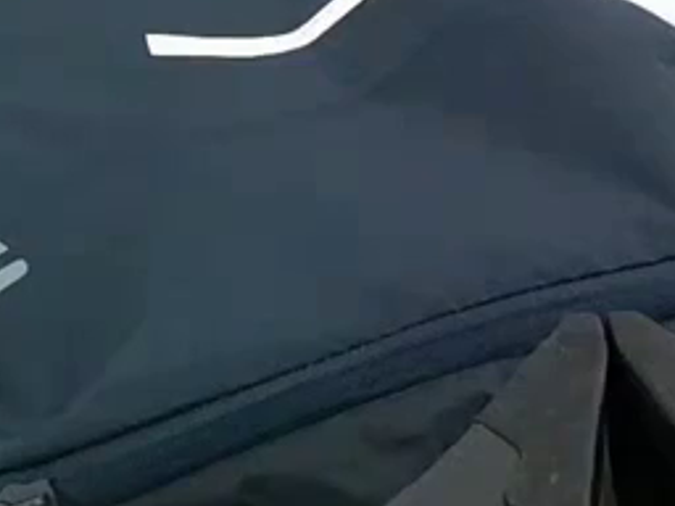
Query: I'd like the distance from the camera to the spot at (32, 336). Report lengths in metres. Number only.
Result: 0.215
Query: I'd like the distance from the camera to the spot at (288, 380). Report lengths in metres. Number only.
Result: 0.195
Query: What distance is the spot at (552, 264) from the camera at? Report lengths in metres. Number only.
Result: 0.206
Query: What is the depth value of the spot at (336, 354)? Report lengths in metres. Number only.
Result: 0.197
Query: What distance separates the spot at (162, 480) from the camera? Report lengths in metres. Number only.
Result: 0.193
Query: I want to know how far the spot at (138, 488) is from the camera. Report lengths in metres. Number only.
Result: 0.193
